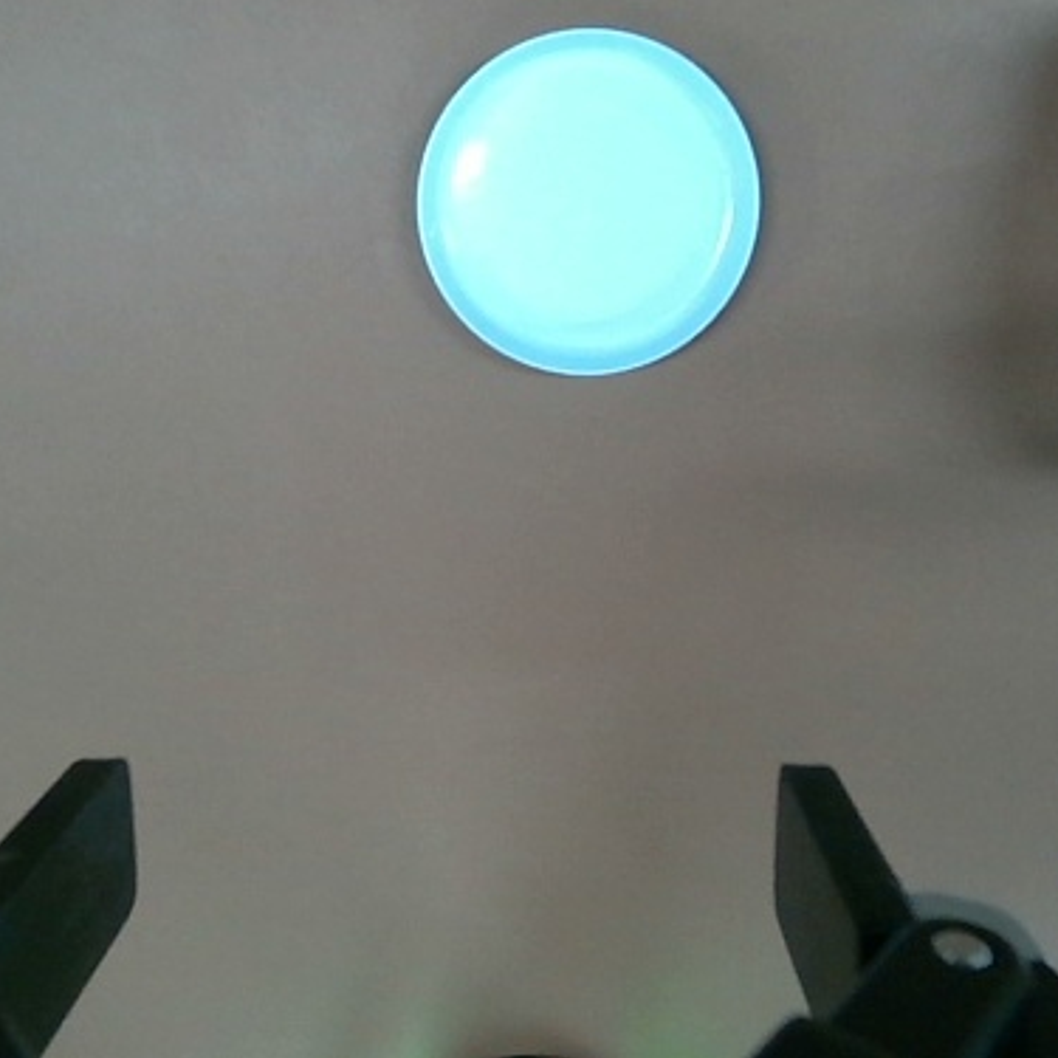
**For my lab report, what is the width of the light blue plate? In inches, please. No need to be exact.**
7

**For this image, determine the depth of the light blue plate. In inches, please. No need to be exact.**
24

